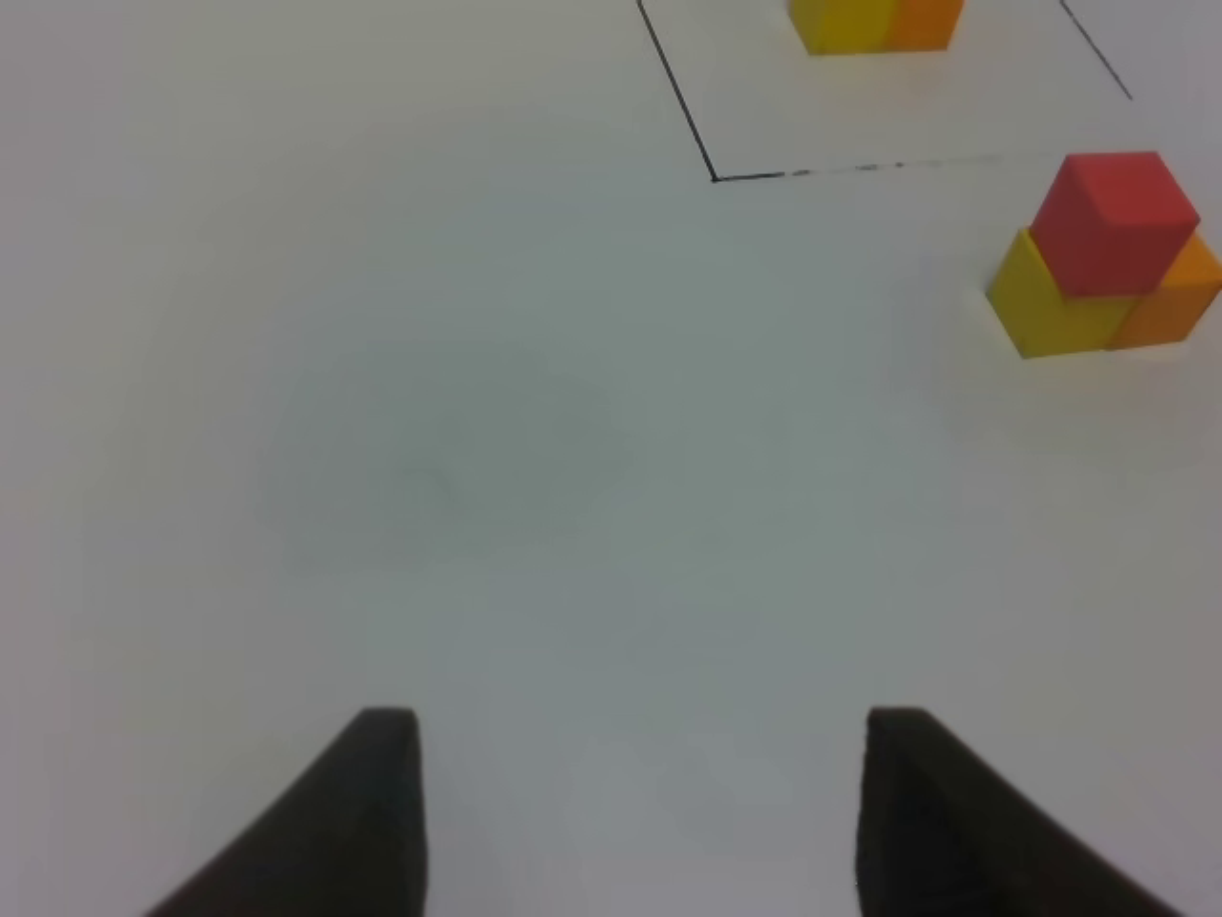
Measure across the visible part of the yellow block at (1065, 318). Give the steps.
Actual span ≈ 5.2 cm
Edges: (997, 275), (1105, 343)
Span in pixels = √((1105 - 997)² + (343 - 275)²) = 128 px
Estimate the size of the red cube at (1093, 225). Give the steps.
Actual span ≈ 6.1 cm
Edges: (1031, 227), (1197, 222)
Span in pixels = √((1197 - 1031)² + (227 - 222)²) = 166 px
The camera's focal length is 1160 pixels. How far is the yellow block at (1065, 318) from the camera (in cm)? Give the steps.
Distance = focal length · actual span / span in pixels = 1160 · 5.2 / 128 = 47.1 cm
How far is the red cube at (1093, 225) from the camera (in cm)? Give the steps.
Distance = focal length · actual span / span in pixels = 1160 · 6.1 / 166 = 42.6 cm
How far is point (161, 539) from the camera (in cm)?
41.0
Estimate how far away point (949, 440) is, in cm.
45.5
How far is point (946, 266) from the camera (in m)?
0.51
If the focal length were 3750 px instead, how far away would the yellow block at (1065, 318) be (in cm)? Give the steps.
Distance = focal length · actual span / span in pixels = 3750 · 5.2 / 128 = 152.3 cm
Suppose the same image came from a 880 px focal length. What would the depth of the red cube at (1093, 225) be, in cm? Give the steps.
Distance = focal length · actual span / span in pixels = 880 · 6.1 / 166 = 32.3 cm
